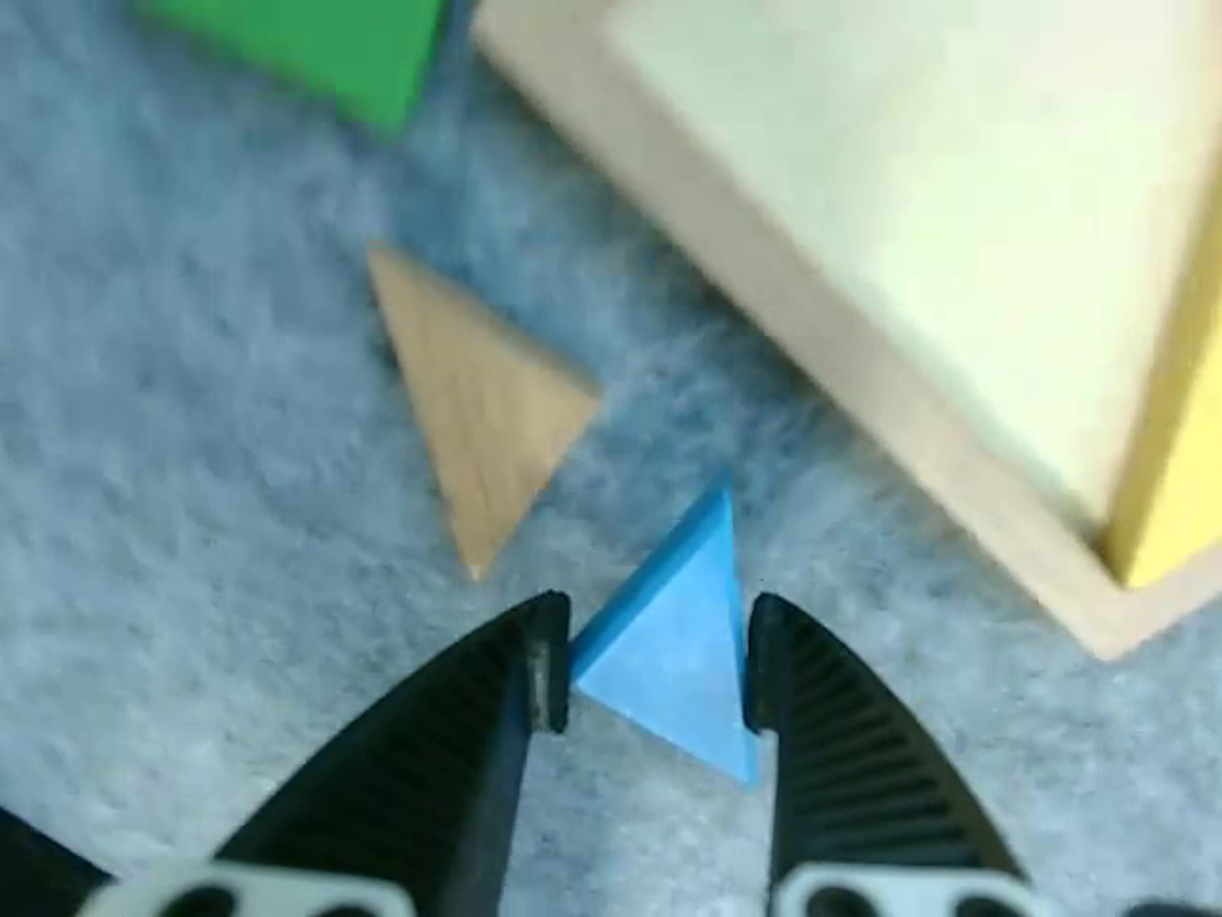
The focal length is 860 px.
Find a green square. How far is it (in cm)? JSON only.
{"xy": [358, 52], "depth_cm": 9.1}
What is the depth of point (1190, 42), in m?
0.092
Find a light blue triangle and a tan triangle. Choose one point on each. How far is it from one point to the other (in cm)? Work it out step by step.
Light blue triangle: at (659, 658), depth ≈ 11.6 cm
Tan triangle: at (503, 409), depth ≈ 11.3 cm
Gap across the image ≈ 3.9 cm
Depth gap = 11.6 − 11.3 = 0.3 cm
Straight-line distance = √(gap across the image² + depth gap²) = √(3.9² + 0.3²) = 3.9 cm
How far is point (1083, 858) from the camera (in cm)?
16.1
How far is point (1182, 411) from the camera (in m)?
0.106
